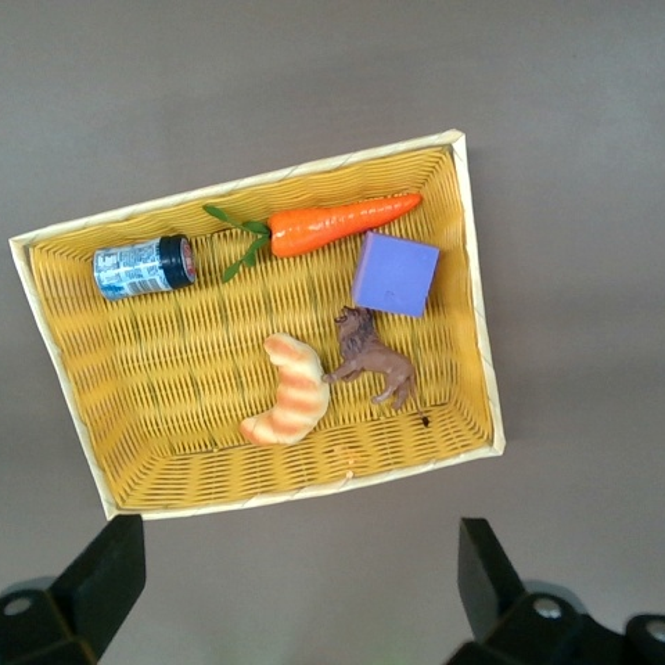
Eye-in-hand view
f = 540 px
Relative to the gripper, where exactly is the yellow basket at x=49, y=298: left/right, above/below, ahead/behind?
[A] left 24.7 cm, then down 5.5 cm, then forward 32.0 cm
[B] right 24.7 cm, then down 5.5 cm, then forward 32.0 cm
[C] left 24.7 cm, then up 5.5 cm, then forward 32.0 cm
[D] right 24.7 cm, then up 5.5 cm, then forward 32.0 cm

C

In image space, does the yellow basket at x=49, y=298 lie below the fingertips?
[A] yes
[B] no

B

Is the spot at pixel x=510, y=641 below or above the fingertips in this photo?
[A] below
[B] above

A

